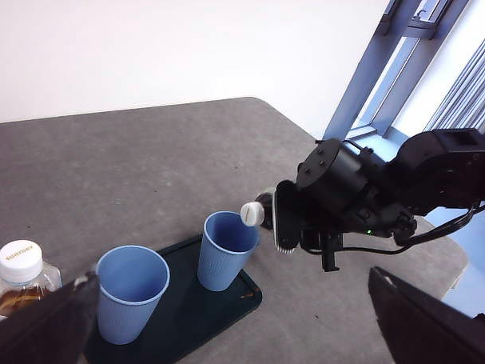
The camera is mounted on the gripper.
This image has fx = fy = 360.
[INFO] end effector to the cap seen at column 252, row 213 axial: 11.8 in.
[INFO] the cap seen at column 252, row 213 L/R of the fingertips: Right.
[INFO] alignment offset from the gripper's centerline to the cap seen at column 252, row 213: Right by 0.8 in; down by 4.2 in.
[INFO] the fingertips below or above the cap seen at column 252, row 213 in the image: Below.
